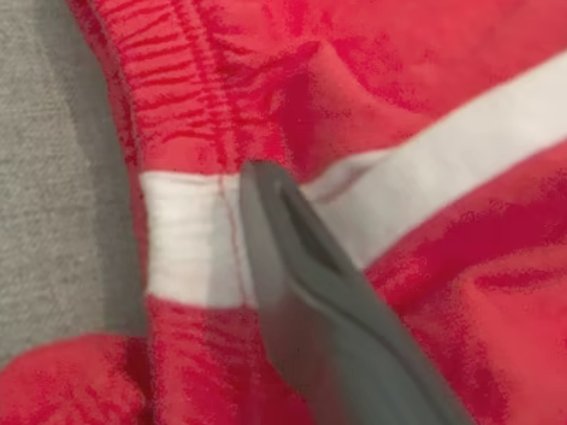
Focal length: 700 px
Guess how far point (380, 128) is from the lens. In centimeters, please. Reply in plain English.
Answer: Seen from the camera, point (380, 128) lies at a depth of 11.4 centimeters.
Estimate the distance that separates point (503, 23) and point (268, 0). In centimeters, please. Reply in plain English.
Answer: The distance from point (503, 23) to point (268, 0) is 4.1 centimeters.
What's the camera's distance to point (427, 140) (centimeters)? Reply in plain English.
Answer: The distance between the lens and point (427, 140) is 11.0 centimeters.
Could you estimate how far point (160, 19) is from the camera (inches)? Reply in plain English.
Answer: Point (160, 19) is at a depth of 4.6 inches.
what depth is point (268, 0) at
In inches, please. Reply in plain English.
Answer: Point (268, 0) lies at roughly 4.8 inches from the camera.
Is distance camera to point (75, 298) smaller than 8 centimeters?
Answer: No.
